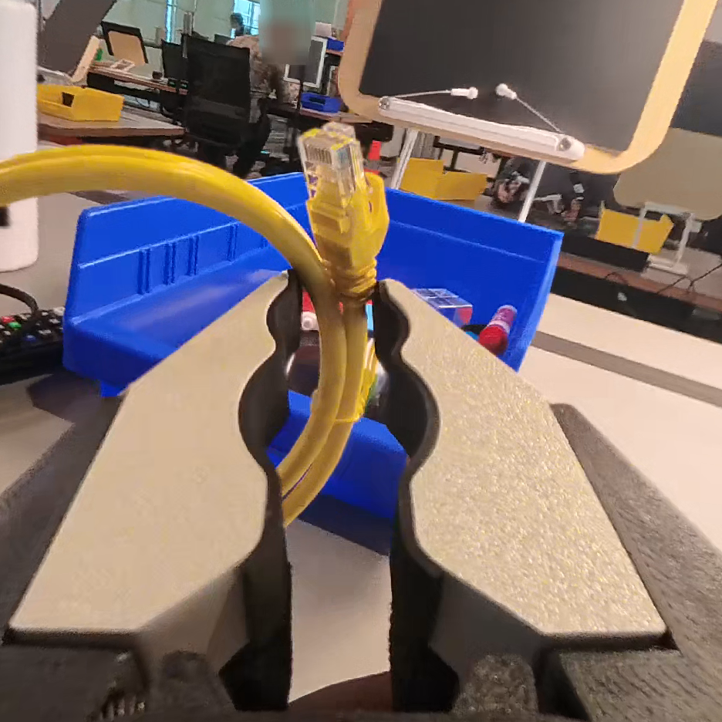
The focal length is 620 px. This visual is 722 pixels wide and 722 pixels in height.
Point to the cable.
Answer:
(341, 229)

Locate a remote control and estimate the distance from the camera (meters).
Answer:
[12, 329], 0.335 meters

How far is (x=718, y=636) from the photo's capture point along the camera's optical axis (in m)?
0.067

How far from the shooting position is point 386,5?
64.4cm

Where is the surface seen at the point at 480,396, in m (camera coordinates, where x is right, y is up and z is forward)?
(0.018, -0.005, 0.098)

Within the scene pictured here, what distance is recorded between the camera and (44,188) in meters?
0.113

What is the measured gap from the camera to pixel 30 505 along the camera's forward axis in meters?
0.077

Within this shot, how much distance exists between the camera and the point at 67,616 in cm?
6.5

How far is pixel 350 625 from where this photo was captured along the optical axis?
0.772 ft

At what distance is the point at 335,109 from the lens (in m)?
4.138

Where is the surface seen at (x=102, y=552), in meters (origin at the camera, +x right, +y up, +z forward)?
(-0.030, -0.022, 0.072)

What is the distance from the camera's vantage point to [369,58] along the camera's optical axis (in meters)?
0.654
